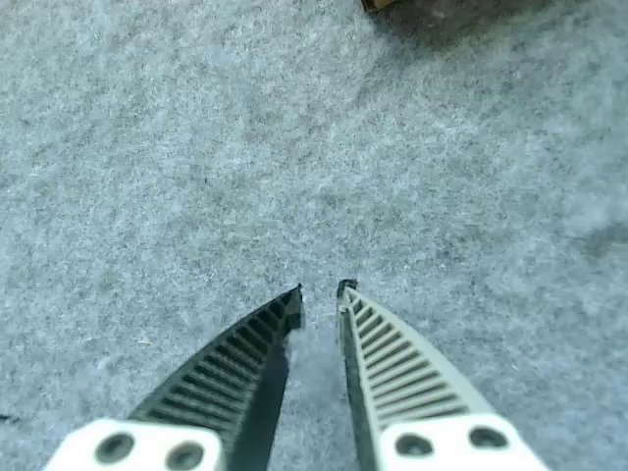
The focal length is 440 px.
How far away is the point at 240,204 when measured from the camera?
160 mm

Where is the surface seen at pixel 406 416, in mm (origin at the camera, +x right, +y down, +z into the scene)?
(18, 35, 85)

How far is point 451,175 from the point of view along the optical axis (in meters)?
0.139

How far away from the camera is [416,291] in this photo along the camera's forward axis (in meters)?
0.137

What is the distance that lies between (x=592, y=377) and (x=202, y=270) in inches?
4.93

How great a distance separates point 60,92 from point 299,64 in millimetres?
111

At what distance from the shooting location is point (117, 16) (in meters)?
0.191

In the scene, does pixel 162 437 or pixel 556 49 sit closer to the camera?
pixel 162 437

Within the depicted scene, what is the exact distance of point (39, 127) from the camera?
195 mm

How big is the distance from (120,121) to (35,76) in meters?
0.056

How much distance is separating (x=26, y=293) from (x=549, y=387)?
0.195 meters

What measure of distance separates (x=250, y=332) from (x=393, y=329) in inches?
1.40

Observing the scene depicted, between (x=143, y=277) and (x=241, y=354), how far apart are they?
0.271 ft

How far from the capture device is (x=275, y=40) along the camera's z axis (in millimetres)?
165

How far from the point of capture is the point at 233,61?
0.557ft

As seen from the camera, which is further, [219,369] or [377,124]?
[377,124]

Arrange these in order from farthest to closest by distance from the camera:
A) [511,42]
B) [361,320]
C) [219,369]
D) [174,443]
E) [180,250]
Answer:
[180,250] → [511,42] → [361,320] → [219,369] → [174,443]

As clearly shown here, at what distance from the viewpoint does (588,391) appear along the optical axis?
120mm

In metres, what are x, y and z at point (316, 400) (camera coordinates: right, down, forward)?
(0.001, 0.053, 0.142)

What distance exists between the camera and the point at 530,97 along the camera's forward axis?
0.135 meters

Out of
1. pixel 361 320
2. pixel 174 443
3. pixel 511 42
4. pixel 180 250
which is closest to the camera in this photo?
pixel 174 443

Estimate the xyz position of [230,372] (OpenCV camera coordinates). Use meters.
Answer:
(-0.018, 0.030, 0.096)

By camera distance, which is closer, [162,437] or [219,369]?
[162,437]
